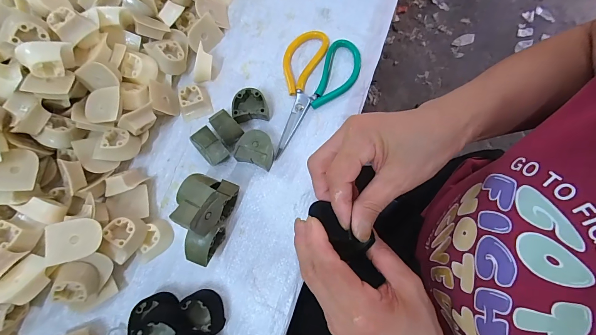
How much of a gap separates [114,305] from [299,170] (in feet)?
0.883

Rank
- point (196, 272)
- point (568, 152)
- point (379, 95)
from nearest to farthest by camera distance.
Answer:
point (568, 152), point (196, 272), point (379, 95)

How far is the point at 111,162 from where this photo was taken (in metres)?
0.375

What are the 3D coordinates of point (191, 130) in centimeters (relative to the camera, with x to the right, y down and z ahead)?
(-14.5, -5.0, 41.5)

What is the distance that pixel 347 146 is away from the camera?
8.62 inches

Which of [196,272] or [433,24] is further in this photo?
[433,24]

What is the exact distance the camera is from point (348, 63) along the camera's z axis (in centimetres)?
42.7

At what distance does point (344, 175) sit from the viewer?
22.3 cm

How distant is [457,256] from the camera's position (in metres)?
0.244

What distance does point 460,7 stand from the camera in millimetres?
1270

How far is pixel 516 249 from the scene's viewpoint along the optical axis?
19.1 cm

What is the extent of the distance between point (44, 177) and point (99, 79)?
0.142 meters

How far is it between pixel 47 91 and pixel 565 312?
0.483 meters

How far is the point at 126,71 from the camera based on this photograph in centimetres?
39.4

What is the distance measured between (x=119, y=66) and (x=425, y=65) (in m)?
1.132

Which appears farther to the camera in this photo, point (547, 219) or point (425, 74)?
point (425, 74)

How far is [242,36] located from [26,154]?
307mm

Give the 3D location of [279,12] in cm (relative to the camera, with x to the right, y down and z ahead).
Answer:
(-2.8, -23.3, 46.0)

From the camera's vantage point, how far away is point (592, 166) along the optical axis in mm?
170

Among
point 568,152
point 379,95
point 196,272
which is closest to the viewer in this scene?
point 568,152

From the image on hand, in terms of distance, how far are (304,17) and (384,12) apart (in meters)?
0.122

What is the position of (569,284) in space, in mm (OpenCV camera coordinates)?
(153, 66, 165)
